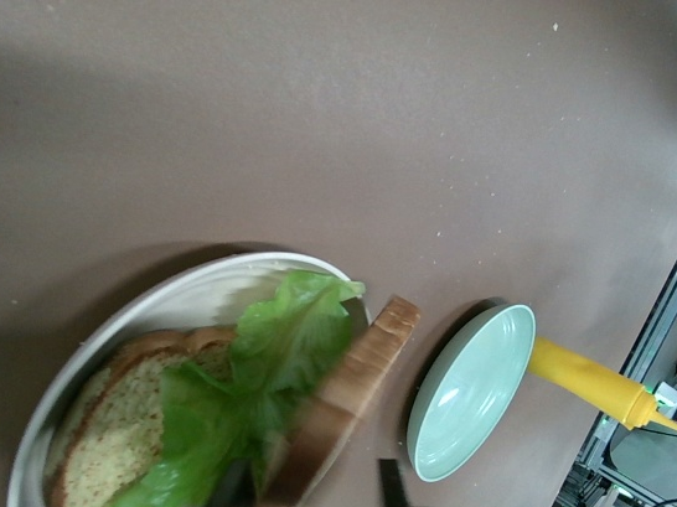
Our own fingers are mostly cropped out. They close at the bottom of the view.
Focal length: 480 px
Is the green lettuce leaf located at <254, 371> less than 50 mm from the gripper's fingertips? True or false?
False.
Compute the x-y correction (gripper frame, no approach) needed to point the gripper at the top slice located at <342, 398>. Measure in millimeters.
Right by 9 mm, up by 28 mm.
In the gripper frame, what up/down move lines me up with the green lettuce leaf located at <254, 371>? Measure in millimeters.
Up by 22 mm.
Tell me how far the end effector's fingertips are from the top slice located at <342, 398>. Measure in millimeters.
30 mm.
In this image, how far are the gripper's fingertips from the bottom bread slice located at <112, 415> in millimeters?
97 mm.
